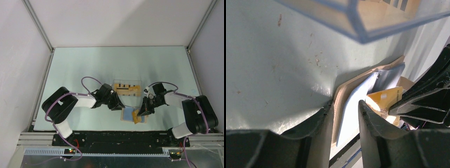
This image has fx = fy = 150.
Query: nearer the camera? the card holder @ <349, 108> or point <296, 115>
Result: Point <296, 115>.
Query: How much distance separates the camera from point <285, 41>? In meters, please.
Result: Approximately 0.084 m.
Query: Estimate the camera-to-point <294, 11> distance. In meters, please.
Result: Approximately 0.079 m.
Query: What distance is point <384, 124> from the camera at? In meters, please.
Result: Approximately 0.085 m.
